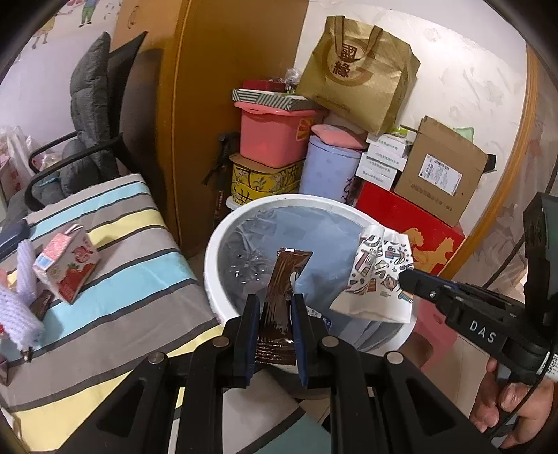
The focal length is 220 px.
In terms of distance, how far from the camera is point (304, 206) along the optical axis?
0.310m

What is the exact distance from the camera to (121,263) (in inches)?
7.54

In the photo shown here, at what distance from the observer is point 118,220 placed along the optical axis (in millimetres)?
239

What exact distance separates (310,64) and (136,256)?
0.666m

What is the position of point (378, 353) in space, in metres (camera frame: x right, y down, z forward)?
(0.085, 0.091, 0.148)

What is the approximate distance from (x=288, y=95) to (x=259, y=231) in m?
0.476

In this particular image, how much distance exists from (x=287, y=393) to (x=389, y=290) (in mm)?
120

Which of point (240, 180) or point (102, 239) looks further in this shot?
point (240, 180)

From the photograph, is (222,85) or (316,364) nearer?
(316,364)

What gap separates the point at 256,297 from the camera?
0.117m

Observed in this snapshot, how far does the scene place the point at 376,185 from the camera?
596mm

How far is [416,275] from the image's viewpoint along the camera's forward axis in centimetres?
15.1

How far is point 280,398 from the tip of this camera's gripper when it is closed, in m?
0.083

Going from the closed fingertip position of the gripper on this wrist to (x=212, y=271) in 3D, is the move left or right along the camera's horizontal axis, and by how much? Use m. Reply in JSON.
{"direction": "left", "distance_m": 0.059}

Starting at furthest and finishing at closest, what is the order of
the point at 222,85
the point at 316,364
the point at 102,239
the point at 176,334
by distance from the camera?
the point at 222,85 → the point at 102,239 → the point at 176,334 → the point at 316,364

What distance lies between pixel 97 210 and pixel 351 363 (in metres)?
0.370

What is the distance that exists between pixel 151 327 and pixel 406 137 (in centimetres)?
82.5

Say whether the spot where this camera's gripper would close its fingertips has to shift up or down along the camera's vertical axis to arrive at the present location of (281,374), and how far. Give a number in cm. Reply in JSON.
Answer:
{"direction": "down", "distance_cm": 7.5}

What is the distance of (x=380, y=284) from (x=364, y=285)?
16mm

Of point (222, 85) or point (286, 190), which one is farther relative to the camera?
point (286, 190)

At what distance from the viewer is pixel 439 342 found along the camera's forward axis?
1.881 ft

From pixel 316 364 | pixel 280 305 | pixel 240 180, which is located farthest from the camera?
pixel 240 180

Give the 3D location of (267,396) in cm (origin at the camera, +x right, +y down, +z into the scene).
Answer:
(-0.7, 11.4, 13.3)

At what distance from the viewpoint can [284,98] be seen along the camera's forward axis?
48.7cm

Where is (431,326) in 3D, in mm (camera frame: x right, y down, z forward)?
(571, 302, 601)

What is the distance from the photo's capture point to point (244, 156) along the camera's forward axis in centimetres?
71.1

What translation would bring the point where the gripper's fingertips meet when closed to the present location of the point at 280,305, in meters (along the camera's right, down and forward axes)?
(0.003, 0.001, -0.008)
